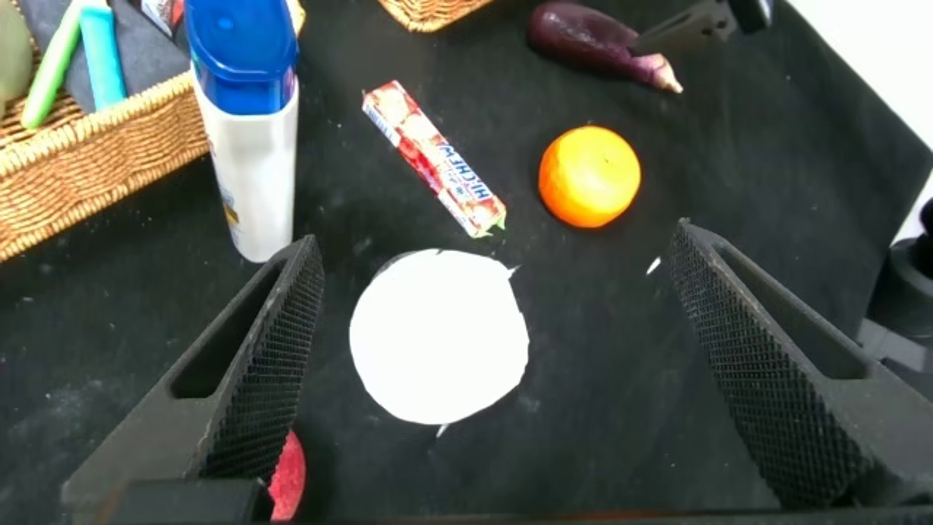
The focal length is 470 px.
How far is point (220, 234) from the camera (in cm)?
28.1
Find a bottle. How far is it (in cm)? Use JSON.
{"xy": [241, 34], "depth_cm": 14.5}
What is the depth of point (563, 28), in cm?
40.1
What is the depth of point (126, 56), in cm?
26.6
